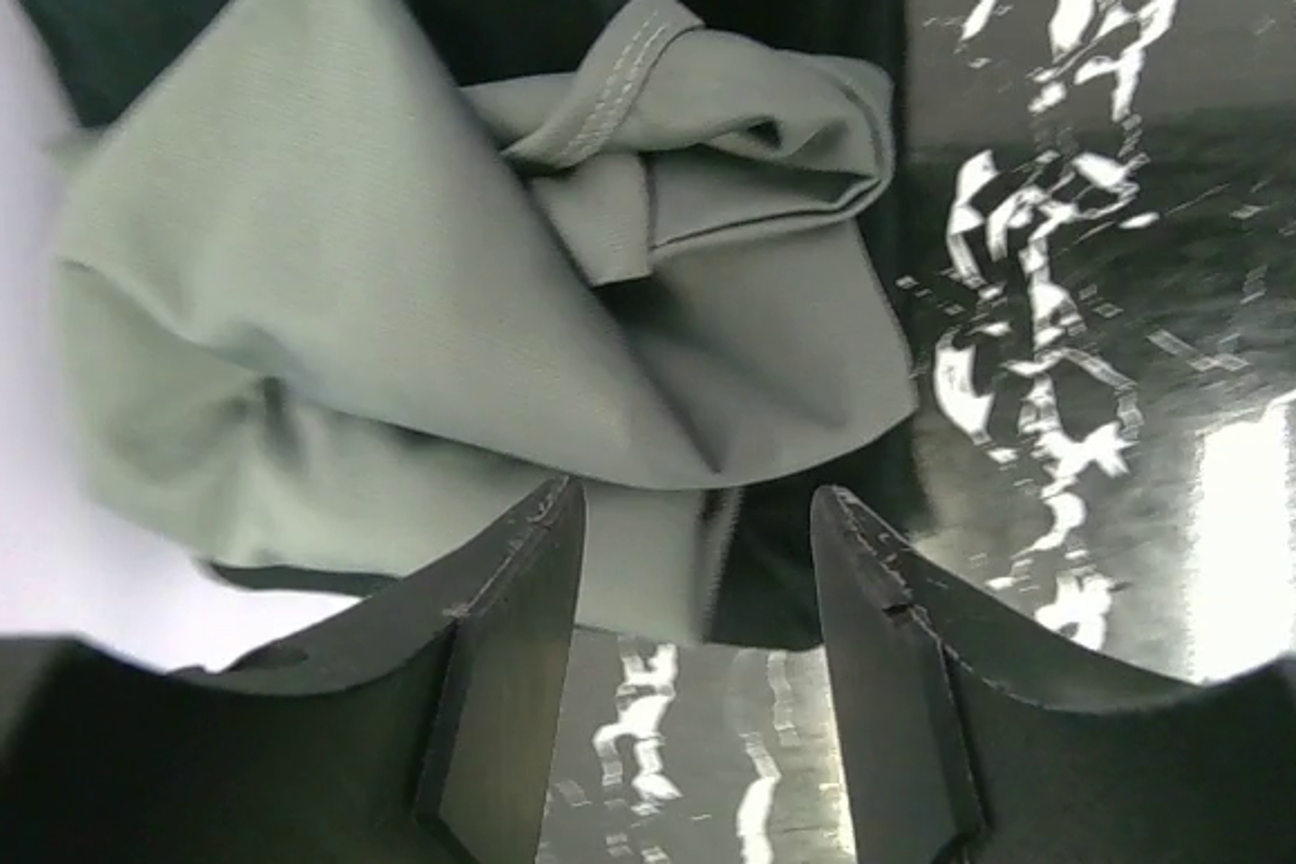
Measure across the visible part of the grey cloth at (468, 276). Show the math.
True span ≈ 20.2 cm
Endpoints: (65, 207), (905, 351)
Apparent span = √((905 − 65)² + (351 − 207)²) = 852 px
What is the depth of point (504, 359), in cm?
17.7
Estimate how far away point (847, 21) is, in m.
0.213
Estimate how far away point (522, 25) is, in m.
0.232
